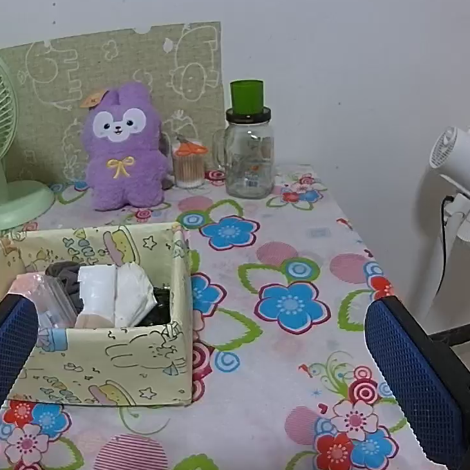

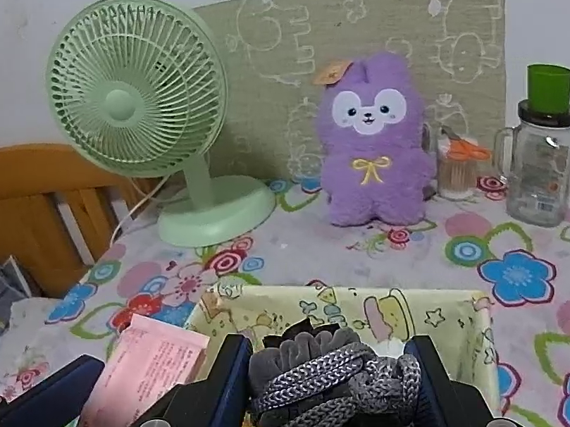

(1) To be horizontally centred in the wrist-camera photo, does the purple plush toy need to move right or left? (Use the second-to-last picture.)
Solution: Right.
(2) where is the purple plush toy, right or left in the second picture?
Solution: Right.
